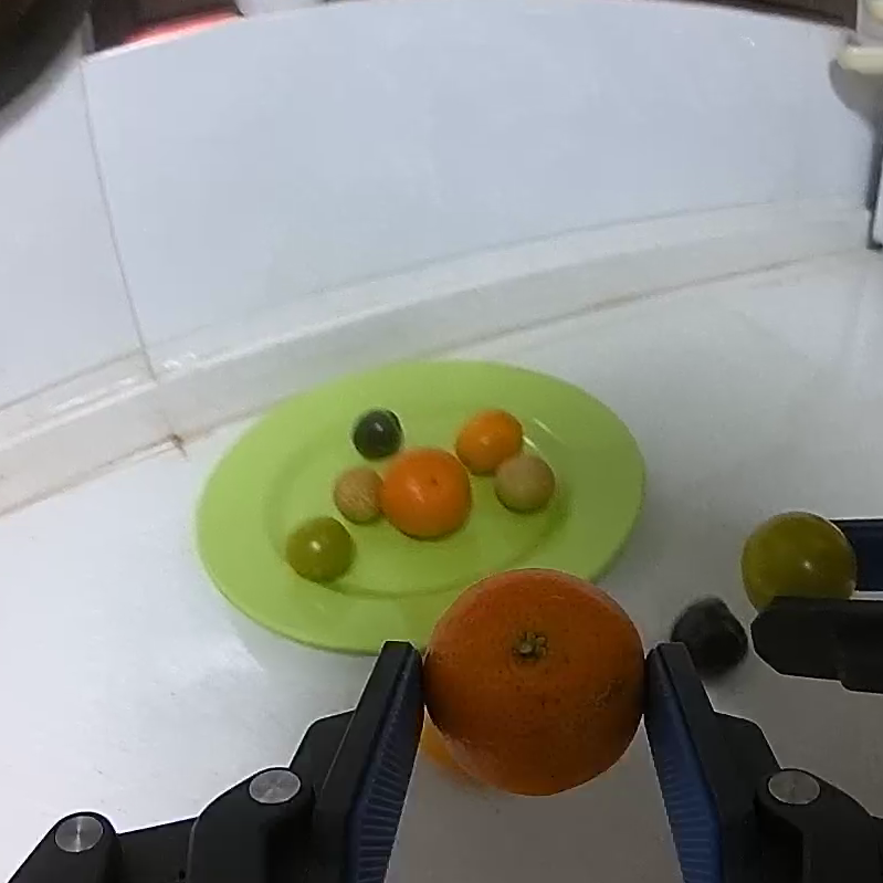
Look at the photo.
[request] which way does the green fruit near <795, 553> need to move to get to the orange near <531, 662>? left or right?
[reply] Left
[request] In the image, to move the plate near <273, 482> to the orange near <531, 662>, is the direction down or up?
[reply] Down
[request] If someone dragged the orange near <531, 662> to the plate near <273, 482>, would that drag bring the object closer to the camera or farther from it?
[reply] Farther
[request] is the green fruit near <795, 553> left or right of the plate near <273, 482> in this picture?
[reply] Right
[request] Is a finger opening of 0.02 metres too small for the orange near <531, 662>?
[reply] Yep
